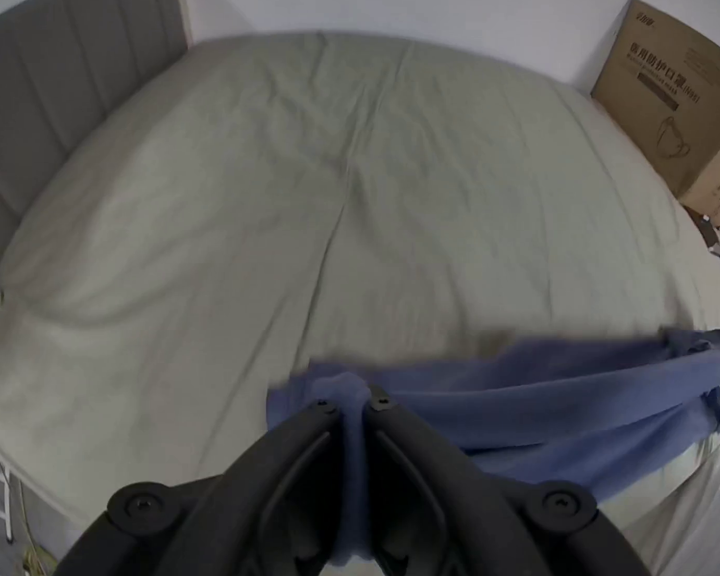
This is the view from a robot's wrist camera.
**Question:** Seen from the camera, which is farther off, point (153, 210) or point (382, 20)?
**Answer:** Point (382, 20).

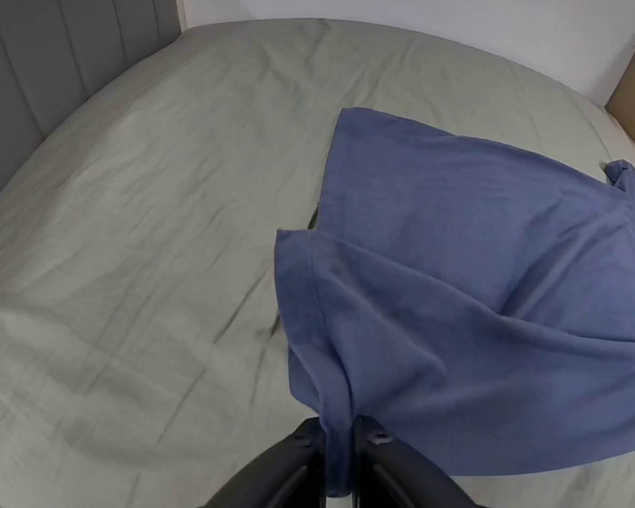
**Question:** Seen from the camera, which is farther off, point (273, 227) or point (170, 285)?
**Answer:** Point (273, 227).

